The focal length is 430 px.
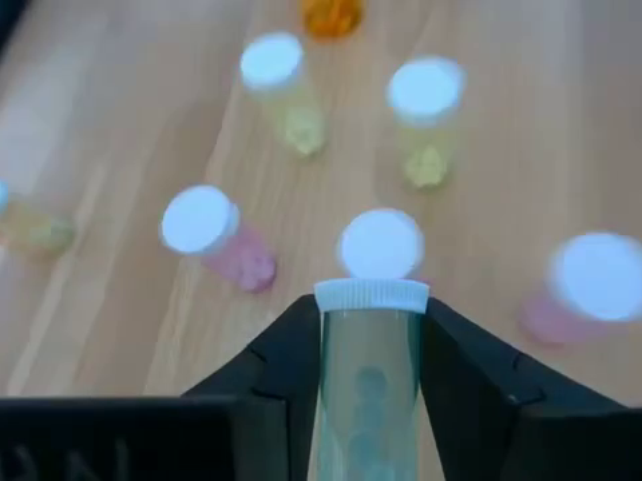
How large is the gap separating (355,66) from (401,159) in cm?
7.0

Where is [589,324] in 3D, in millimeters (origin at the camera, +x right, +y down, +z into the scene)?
(78, 24, 123)

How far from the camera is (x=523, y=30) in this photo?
0.232 metres

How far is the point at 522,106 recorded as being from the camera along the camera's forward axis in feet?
0.703

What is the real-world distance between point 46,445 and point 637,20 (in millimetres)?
360

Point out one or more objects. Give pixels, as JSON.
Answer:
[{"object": "clear bottle", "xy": [367, 381]}]

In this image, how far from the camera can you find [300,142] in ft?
0.743

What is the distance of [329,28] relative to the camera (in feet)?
0.847

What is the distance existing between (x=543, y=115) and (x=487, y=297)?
9.8cm

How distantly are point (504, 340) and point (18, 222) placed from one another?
0.928 feet

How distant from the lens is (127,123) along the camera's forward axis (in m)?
0.335

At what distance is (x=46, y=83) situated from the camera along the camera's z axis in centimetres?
37.6

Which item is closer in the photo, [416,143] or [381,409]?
[381,409]

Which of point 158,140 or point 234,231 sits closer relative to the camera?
point 234,231

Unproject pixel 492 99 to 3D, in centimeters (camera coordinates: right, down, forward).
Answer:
(8.8, -7.2, 22.0)

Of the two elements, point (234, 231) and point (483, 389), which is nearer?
point (483, 389)

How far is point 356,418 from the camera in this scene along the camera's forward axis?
0.090 m

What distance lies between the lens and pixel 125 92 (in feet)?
1.146
